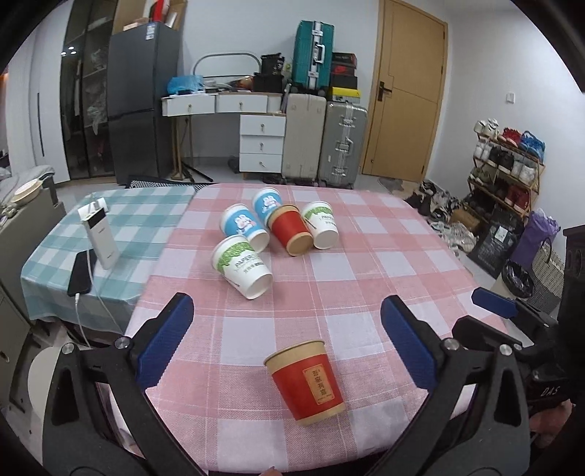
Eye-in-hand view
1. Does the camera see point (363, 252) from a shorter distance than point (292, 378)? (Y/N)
N.
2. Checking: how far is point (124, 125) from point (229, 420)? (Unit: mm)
Approximately 2396mm.
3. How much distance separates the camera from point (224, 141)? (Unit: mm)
Approximately 2277mm.
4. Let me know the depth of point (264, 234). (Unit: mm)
Approximately 449mm.
